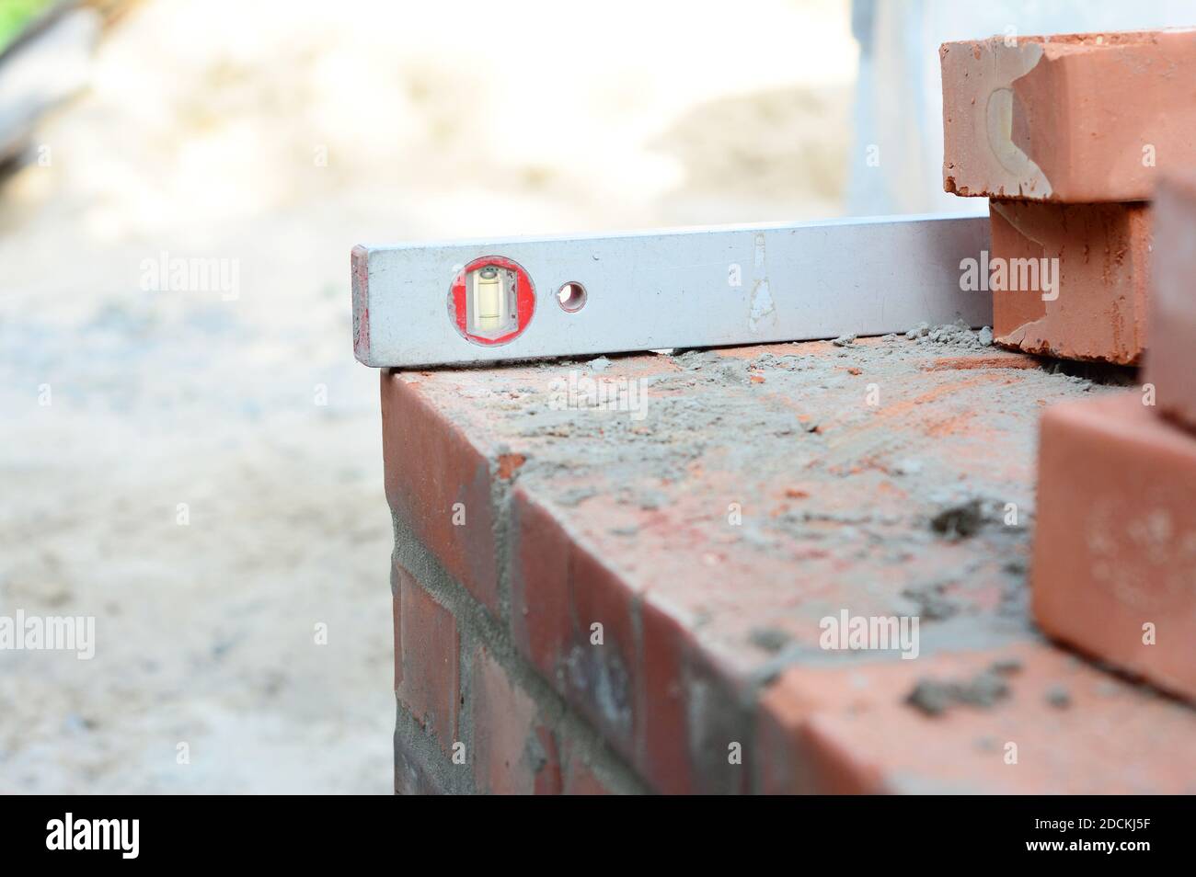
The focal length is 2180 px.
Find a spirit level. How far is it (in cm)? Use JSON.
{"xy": [659, 288], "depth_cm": 99.8}
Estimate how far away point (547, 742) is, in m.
0.793
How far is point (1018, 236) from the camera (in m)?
0.991
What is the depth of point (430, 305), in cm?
97.0
